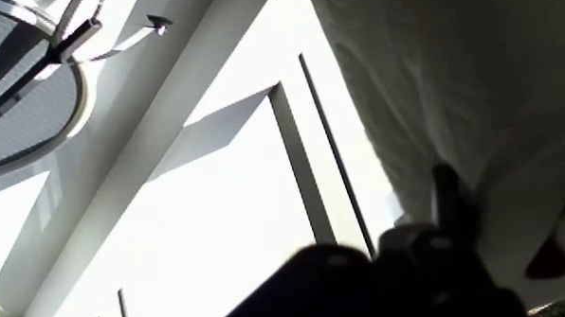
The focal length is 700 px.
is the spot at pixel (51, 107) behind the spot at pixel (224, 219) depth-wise no
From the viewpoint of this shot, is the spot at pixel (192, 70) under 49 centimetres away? no
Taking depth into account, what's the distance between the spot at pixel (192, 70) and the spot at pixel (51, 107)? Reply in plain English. It's about 20.8 centimetres.
